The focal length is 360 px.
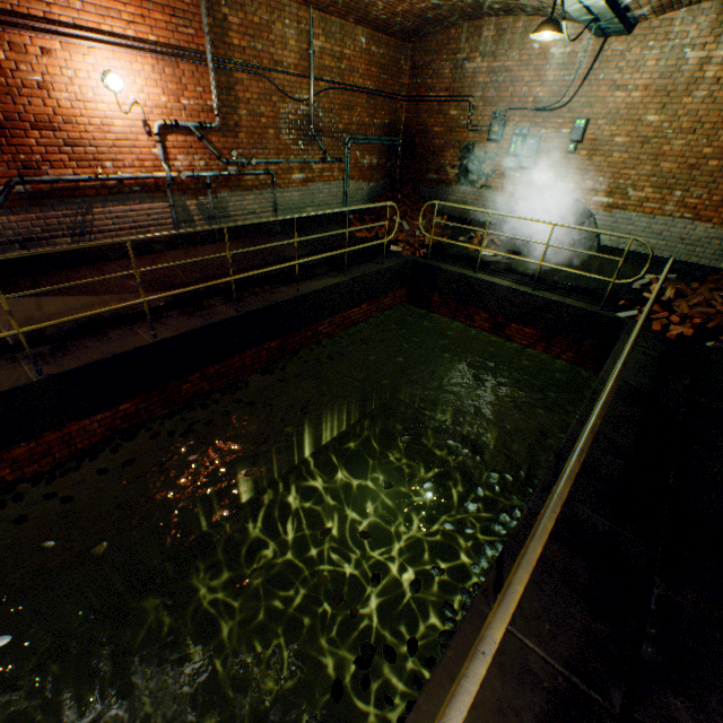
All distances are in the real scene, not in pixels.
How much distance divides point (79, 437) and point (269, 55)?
284 inches

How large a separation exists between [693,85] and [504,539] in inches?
359

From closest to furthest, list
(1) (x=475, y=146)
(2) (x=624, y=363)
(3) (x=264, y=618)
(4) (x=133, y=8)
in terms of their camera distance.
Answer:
(2) (x=624, y=363)
(4) (x=133, y=8)
(3) (x=264, y=618)
(1) (x=475, y=146)

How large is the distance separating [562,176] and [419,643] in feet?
32.0

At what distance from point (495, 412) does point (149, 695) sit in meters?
8.33

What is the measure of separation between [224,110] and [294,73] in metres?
1.77

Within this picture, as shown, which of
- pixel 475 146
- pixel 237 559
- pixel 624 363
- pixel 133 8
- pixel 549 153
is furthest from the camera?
pixel 475 146

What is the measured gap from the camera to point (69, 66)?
191 inches

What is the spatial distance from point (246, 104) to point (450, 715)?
27.8 ft

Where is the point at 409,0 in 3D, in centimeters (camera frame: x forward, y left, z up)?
(702, -93, 701)

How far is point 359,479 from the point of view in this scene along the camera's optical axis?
9031 millimetres

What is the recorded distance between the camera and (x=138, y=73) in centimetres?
540

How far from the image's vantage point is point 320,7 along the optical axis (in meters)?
6.93

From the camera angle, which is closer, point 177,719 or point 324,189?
point 177,719

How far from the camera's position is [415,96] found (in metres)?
9.52

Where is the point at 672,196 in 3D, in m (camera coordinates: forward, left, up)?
(7.06, -6.08, 3.23)

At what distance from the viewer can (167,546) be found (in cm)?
652

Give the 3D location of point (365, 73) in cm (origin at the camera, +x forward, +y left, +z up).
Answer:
(848, -9, 675)

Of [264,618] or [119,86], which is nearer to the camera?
[119,86]

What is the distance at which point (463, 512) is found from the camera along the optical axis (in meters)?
8.53

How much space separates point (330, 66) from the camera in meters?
7.73

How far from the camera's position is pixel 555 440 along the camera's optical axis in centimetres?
542

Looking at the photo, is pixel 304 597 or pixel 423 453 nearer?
pixel 304 597
